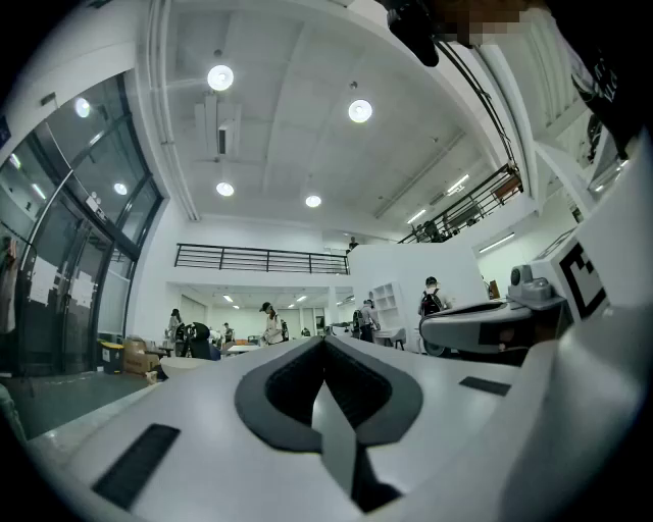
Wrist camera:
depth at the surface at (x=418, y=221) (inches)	305.3
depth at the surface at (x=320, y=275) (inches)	218.4
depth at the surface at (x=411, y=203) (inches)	261.6
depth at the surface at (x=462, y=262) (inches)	98.1
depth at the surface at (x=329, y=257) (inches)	242.5
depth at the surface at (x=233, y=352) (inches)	88.2
